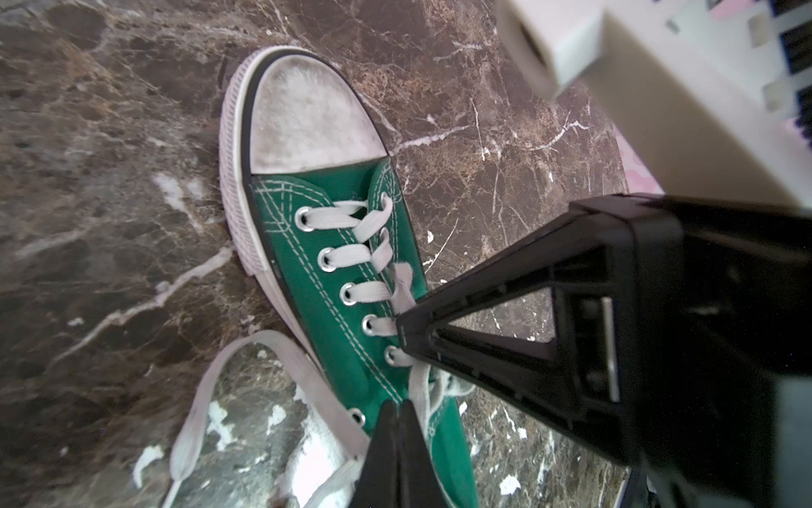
the scuffed white toe cap aperture needed: 0.051 m
camera-to-scuffed white toe cap distance: 0.121 m
d(the scuffed white toe cap at pixel 311,124, the sneaker at pixel 319,226): 0.041 m
